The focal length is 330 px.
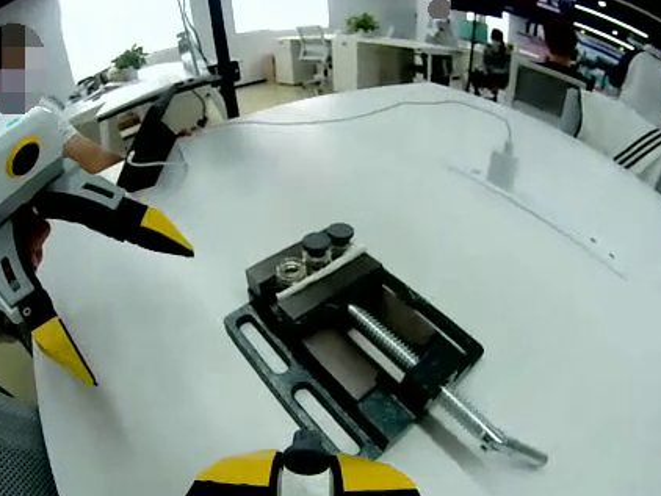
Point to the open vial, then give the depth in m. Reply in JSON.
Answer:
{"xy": [292, 271], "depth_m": 0.228}

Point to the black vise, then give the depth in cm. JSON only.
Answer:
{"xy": [384, 351], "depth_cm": 19.4}

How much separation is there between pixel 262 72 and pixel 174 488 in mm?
5087

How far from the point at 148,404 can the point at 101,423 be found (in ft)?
0.142

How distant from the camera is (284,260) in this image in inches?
9.35

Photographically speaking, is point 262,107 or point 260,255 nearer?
point 260,255

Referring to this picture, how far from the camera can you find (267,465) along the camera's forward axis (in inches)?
3.15

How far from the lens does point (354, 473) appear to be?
8.3cm

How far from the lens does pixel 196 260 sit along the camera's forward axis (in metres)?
0.308

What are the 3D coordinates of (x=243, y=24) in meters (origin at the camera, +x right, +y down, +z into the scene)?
(-1.100, -3.206, 3.781)

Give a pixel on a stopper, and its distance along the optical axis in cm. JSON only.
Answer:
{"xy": [304, 448], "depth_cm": 10.7}

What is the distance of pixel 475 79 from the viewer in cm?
348.8

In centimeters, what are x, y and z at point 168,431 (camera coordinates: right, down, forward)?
(-10.7, 11.9, 17.6)

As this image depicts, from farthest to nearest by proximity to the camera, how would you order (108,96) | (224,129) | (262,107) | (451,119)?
(262,107)
(108,96)
(451,119)
(224,129)

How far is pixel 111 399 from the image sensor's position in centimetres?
18.9

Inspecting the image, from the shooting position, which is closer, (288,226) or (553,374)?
(553,374)

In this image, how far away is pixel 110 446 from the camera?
160 millimetres

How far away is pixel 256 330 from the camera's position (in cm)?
24.2

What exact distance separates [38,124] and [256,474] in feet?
0.712

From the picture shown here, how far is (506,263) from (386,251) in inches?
5.05
